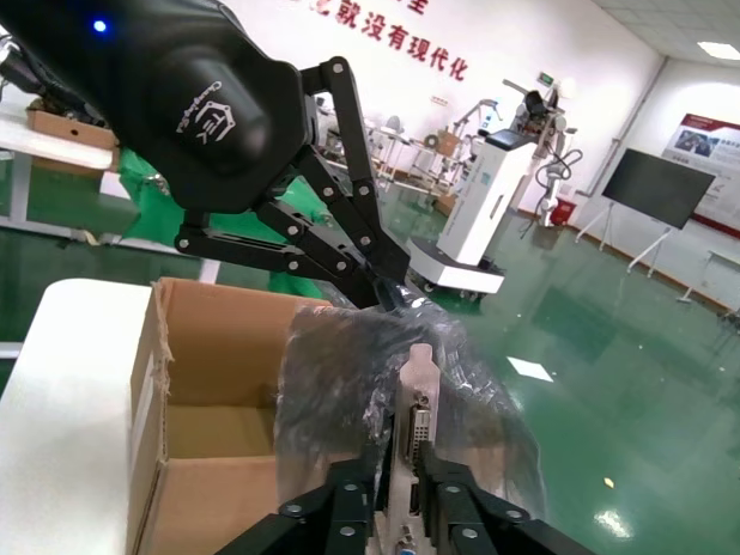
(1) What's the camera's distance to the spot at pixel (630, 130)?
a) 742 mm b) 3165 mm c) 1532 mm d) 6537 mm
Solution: d) 6537 mm
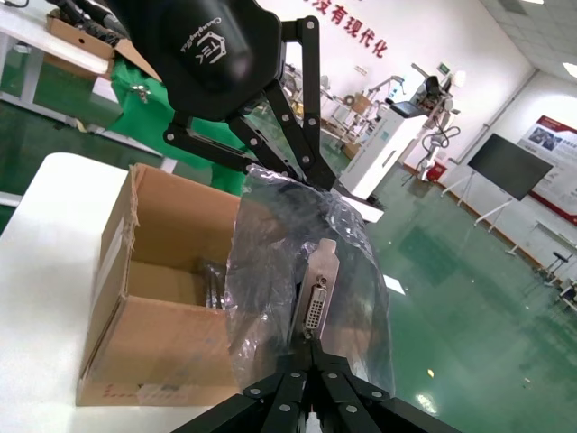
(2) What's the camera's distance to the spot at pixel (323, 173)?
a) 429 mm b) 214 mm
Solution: b) 214 mm
